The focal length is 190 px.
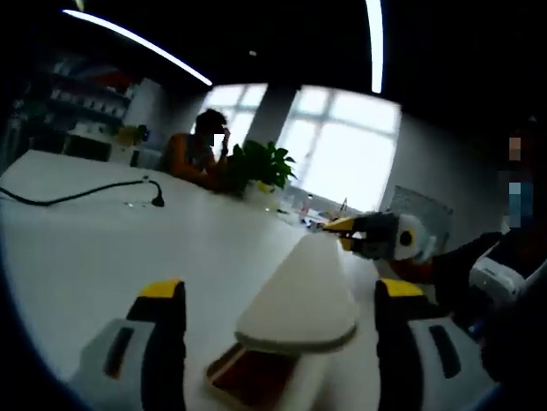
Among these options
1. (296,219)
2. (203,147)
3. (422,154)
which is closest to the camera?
(296,219)

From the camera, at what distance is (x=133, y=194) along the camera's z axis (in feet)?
1.364

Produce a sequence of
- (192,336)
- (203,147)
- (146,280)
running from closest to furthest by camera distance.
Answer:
(192,336)
(146,280)
(203,147)

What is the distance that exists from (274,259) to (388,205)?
2.269m

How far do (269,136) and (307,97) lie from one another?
92.6 centimetres

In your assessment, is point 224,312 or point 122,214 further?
point 122,214

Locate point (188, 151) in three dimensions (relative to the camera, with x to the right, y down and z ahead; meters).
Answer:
(-0.605, -0.377, 1.162)

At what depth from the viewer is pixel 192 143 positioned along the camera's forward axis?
1187 mm

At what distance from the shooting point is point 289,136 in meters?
2.750

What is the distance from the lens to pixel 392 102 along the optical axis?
2.031m

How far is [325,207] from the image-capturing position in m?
2.470

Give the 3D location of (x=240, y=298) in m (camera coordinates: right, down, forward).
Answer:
(-0.045, 0.121, 0.216)

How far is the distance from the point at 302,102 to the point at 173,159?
95.87 inches

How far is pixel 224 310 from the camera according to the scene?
18.3 centimetres

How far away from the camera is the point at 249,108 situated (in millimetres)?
3127

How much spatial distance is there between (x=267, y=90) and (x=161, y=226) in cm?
335.2

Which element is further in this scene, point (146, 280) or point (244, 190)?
point (244, 190)

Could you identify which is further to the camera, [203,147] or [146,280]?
[203,147]

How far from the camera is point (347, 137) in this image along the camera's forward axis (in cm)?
236.9

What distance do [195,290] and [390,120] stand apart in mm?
2921

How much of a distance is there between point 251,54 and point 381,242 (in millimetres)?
2854

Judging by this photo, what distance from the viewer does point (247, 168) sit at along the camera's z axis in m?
1.050

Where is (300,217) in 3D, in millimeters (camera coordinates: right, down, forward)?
(173, 76, 1165)
